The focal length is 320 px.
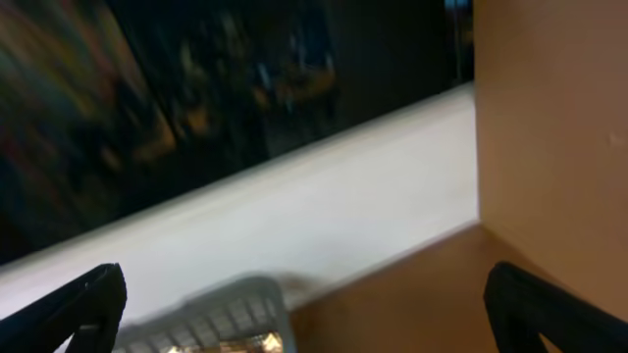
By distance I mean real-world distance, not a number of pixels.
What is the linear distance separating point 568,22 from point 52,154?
3.218ft

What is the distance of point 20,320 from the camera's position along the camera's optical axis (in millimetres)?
62

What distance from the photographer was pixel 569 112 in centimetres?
53.5

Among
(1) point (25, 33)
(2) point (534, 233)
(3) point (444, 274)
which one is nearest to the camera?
(1) point (25, 33)

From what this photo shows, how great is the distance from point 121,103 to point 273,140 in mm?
336

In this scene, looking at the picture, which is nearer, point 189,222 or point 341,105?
point 189,222

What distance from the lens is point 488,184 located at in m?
0.808

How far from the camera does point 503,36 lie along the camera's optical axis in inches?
23.74

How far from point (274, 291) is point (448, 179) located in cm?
54.0

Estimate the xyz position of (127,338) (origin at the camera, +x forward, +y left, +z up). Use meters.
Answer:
(0.548, 0.320, -0.285)

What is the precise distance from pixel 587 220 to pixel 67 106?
1040 mm

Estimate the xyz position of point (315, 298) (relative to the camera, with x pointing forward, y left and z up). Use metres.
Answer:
(0.854, -0.012, -0.332)

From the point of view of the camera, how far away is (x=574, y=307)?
6.6cm

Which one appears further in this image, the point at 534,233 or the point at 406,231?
the point at 406,231

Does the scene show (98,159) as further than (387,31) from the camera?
No

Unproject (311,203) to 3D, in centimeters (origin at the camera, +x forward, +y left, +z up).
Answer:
(74.7, -0.1, -6.6)

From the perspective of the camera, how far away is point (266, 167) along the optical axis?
0.722 meters

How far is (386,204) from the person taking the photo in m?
0.803

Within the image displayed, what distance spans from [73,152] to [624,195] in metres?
1.027

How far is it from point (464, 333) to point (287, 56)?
0.712 m

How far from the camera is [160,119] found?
70.3cm

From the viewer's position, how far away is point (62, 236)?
0.716 meters

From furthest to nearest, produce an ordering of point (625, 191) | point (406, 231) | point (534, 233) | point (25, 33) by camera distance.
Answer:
point (406, 231)
point (534, 233)
point (25, 33)
point (625, 191)
